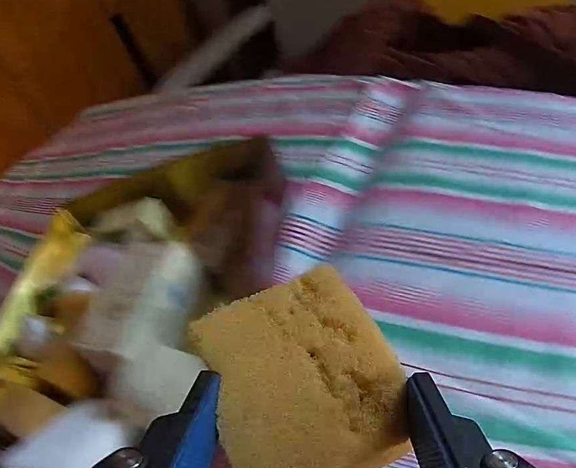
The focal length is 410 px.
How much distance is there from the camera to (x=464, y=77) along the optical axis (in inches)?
17.49

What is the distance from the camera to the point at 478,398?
0.624 feet

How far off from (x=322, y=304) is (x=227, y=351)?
34 millimetres

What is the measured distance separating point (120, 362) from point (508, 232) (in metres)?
0.27

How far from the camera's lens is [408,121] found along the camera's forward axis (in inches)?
14.90

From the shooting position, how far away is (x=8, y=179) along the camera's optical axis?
0.79m

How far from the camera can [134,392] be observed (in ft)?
0.65

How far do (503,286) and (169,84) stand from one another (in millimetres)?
754

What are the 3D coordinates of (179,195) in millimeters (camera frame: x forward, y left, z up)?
(402, 110, 39)

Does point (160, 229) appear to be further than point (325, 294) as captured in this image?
Yes

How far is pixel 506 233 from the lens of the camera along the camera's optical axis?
25.6cm

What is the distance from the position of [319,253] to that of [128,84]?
1.16 metres

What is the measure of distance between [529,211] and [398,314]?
5.08 inches

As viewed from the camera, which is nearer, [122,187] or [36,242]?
[122,187]

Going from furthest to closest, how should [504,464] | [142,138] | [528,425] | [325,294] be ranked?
[142,138] > [528,425] > [325,294] > [504,464]

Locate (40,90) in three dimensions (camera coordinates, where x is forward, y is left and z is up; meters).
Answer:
(0.940, 0.693, 0.414)

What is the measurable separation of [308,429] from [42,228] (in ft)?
1.88

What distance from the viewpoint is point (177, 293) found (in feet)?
0.90

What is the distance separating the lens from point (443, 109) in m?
0.37

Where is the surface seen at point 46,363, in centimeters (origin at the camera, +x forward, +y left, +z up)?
(25.6, 18.3, -9.2)

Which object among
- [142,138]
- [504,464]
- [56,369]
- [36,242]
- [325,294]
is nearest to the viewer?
[504,464]

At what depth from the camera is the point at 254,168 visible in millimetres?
364

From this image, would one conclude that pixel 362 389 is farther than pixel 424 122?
No
